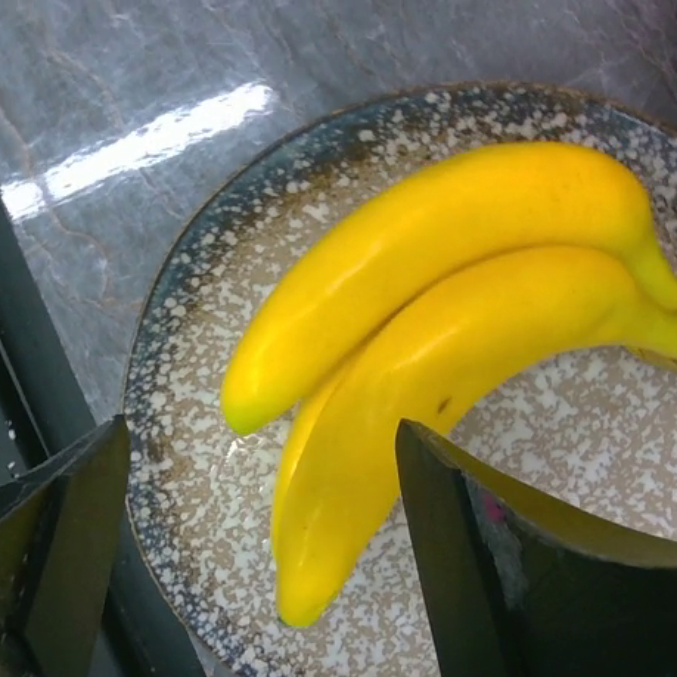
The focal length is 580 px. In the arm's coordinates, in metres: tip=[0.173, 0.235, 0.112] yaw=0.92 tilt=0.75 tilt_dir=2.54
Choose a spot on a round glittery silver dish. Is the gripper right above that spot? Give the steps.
Round glittery silver dish: at (201, 502)
Where the gripper would land: (267, 413)
Offset right in the image ≈ -0.034 m
Offset up in the image ≈ -0.053 m
Image right, in the arm's axes = (cos(yaw), sin(yaw)) = (cos(0.92), sin(0.92)) = (0.606, 0.796)
Image up, in the arm's axes = (-sin(yaw), cos(yaw)) = (-0.796, 0.606)
Move = offset right × image right + offset up × image up = -0.034 × (0.606, 0.796) + (-0.053) × (-0.796, 0.606) = (0.022, -0.059) m
New position = tip + move = (0.173, 0.235) + (0.022, -0.059) = (0.195, 0.176) m
Length of the move = √(0.022² + (-0.059)²) = 0.063 m
Lined up (within 0.02 m)? 0.063 ≥ 0.02, so no
